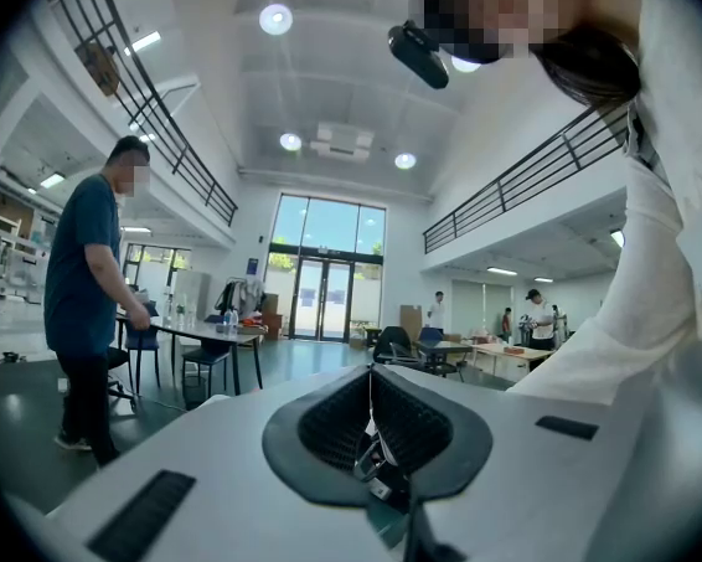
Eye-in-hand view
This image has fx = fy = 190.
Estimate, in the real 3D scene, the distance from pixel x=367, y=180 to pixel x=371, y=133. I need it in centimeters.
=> roughly 154.0 cm
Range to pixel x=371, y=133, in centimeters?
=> roughly 396.6 cm
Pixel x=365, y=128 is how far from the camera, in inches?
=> roughly 159.6 in
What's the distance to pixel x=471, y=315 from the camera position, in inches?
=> roughly 213.0 in
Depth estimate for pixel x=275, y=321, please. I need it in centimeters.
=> roughly 464.1 cm
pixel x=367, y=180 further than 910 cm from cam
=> no
